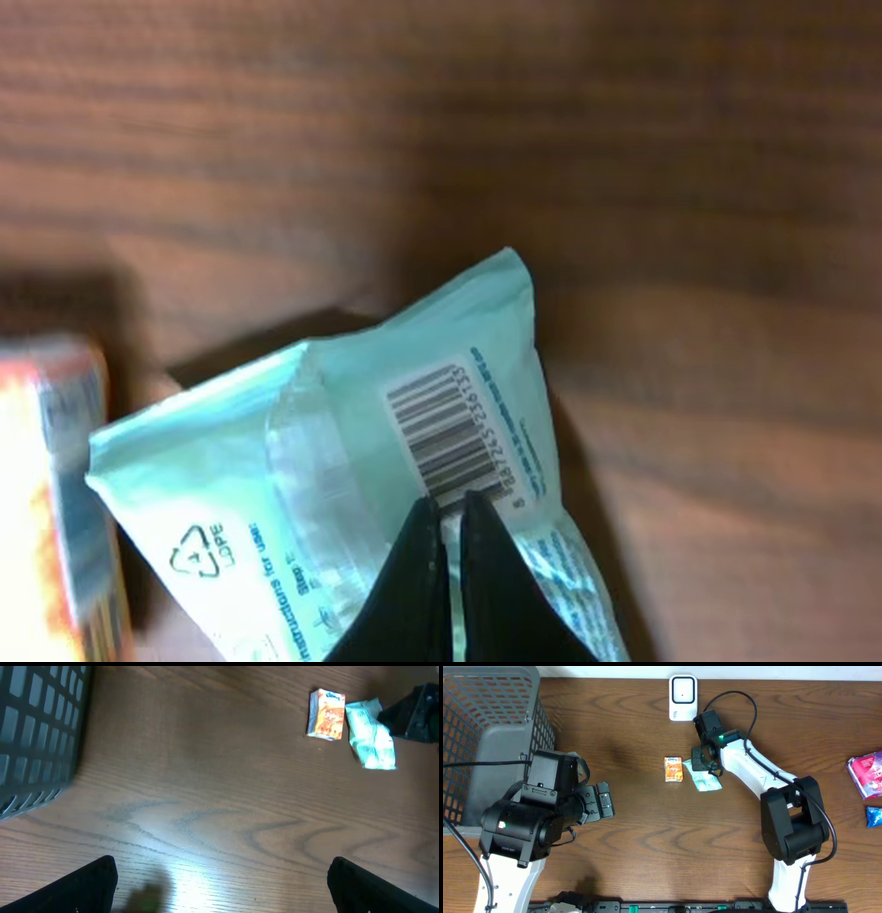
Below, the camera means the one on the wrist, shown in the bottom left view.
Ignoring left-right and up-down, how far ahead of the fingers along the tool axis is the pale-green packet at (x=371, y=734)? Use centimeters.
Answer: It's 30.0 centimeters.
